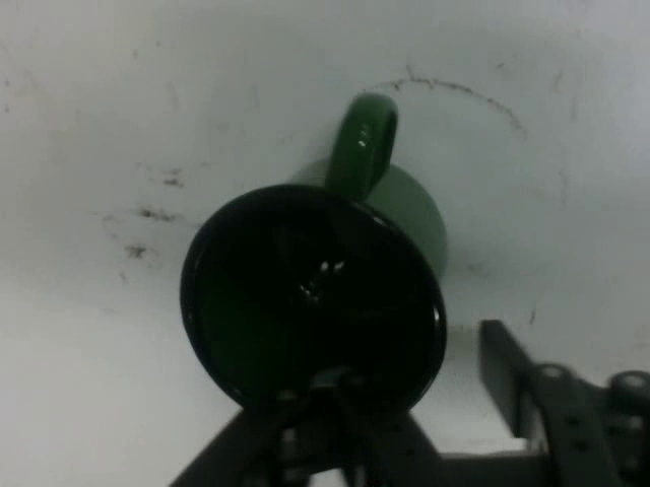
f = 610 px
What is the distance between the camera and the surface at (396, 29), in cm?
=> About 23.8 cm.
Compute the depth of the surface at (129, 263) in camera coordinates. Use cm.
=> 31.6 cm or so.
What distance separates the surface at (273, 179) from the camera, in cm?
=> 27.6 cm from the camera.
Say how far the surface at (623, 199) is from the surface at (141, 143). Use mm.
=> Estimated: 208 mm.
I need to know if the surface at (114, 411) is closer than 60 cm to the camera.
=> Yes
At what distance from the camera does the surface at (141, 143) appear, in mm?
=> Looks like 288 mm.
